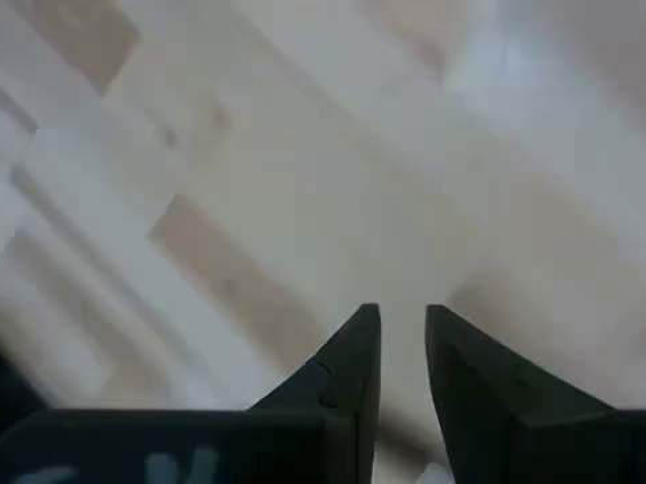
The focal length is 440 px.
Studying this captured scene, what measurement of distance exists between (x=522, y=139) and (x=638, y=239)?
0.071 m

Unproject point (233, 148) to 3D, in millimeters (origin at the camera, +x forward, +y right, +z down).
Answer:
(247, -49, -52)

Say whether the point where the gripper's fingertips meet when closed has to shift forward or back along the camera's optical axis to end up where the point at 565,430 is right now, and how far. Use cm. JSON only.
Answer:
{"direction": "back", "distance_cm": 6.3}

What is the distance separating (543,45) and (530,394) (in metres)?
0.188

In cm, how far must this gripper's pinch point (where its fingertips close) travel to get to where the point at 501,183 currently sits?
12.7

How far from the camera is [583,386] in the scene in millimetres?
204

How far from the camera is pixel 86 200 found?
28.2 centimetres

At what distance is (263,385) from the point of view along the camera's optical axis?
25.9 centimetres

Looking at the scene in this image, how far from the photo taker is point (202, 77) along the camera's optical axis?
0.811ft

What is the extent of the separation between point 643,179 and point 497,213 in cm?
6.6

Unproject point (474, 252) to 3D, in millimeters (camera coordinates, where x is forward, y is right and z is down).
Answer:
(213, 76, 5)

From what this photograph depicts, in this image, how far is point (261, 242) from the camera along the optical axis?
0.815ft

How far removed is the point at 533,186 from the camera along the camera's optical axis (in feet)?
0.658

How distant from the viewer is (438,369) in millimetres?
91

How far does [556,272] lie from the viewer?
20.2 centimetres

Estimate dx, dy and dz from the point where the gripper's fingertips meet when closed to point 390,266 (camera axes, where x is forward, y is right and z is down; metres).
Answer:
(0.119, 0.016, -0.006)

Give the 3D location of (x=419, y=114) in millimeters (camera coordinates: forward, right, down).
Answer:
(213, 48, -63)

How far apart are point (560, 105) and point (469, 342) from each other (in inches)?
6.37

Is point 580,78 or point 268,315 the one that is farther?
point 268,315

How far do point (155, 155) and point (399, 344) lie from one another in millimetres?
176

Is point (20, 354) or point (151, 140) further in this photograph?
point (20, 354)

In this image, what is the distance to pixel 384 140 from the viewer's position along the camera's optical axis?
0.722 feet

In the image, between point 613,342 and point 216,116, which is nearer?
point 613,342

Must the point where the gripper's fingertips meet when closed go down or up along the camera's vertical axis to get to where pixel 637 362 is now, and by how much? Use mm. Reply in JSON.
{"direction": "down", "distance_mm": 38}

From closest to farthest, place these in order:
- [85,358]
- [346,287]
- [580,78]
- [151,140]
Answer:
[580,78] → [346,287] → [151,140] → [85,358]

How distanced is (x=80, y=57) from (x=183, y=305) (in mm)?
160

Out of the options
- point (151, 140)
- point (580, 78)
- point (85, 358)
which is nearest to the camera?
point (580, 78)
